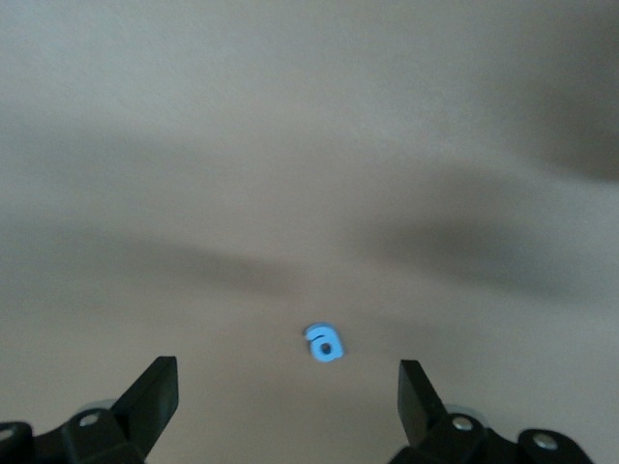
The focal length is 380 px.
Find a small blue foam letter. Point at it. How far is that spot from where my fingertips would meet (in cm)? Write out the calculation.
Where the fingertips would meet: pixel (289, 377), depth ≈ 16.4 cm
Small blue foam letter: pixel (325, 345), depth ≈ 31.3 cm
Forward = object depth - fingertip depth = 31.3 - 16.4 = 14.9 cm
Right of the fingertips ≈ 2.1 cm
Down from the fingertips ≈ 2.9 cm
Distance = √(forward² + right² + down²) = √(14.9² + 2.1² + 2.9²) = 15.3 cm
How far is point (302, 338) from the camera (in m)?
0.31
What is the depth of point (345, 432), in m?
0.34
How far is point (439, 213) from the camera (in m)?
0.29
